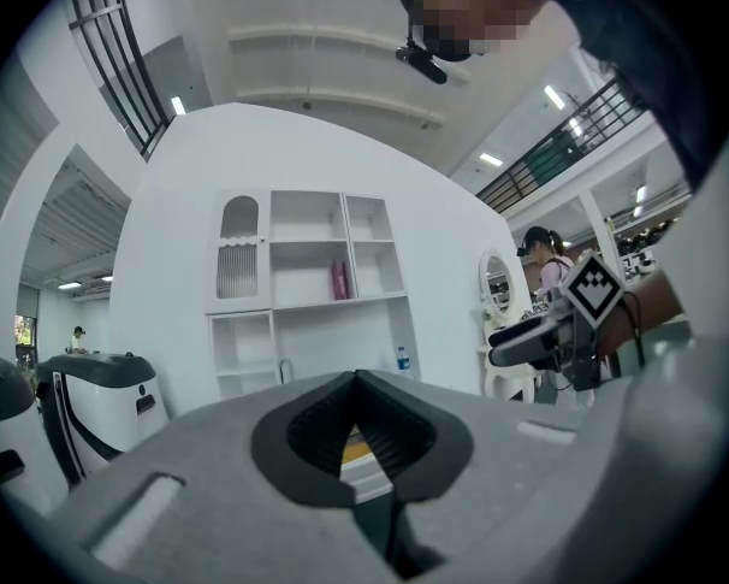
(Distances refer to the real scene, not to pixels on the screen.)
[INFO] Distance (the point at 510,288, the point at 214,271): 2.440 metres
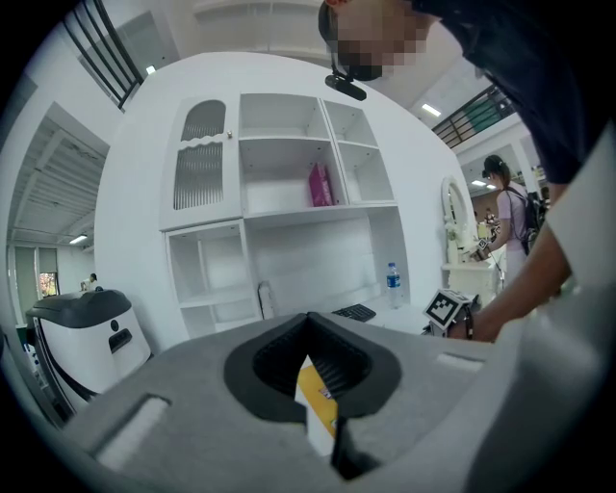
[INFO] Distance (the point at 357,260, the point at 374,185): 0.452 metres
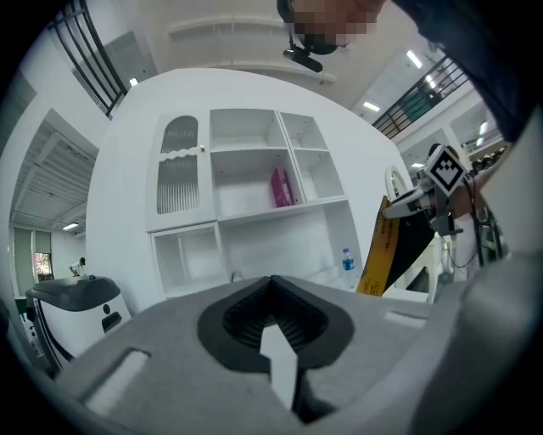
[INFO] Distance (the point at 173,190, the point at 253,144): 0.642 metres
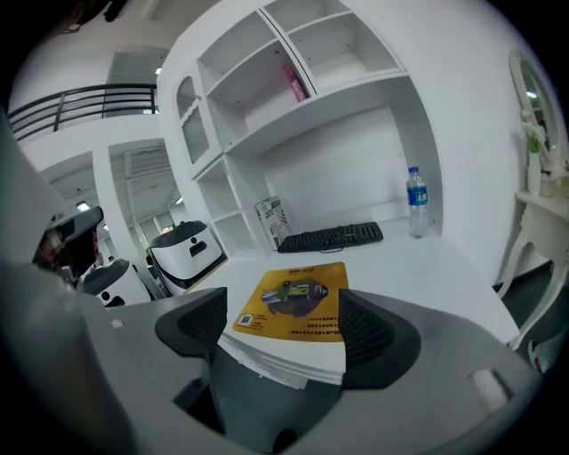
[INFO] Distance (the point at 310,178, the point at 335,233): 0.311 metres
